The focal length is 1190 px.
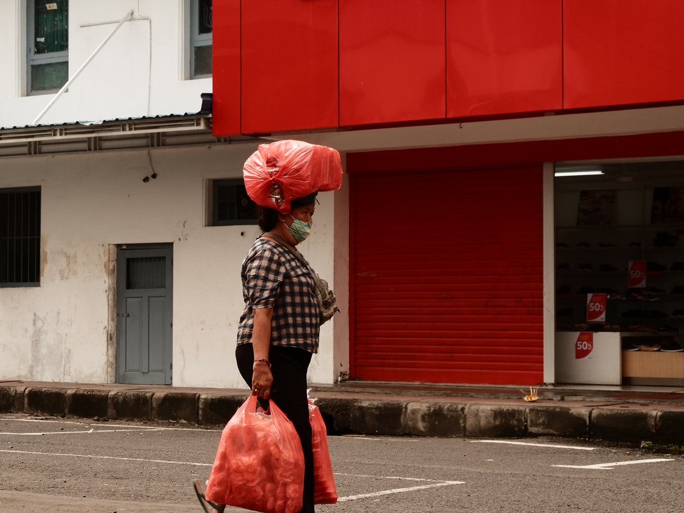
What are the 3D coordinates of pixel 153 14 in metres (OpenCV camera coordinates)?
(-2.60, -3.35, 16.41)

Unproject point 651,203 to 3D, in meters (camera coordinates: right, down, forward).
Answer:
(4.31, -0.73, 16.64)

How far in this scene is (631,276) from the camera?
1657 cm

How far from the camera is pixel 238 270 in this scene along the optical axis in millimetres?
15978

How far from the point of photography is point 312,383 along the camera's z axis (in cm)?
1561

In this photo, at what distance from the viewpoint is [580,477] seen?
8.76 m

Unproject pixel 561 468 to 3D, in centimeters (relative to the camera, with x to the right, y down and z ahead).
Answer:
(173, 167, 939)

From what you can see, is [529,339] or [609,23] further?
[529,339]

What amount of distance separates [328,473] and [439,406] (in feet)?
23.1

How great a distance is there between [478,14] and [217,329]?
577cm

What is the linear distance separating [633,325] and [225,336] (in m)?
5.49

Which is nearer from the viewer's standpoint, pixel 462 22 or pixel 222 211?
pixel 462 22

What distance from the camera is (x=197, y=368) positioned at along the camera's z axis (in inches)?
643

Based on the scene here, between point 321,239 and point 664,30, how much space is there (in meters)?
5.35

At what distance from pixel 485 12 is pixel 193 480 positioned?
6.78 m

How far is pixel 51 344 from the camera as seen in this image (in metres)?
17.4

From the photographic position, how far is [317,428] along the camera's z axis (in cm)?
581

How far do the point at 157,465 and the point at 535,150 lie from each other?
7.03m

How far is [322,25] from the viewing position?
14.1 metres

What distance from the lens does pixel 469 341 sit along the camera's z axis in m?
15.2
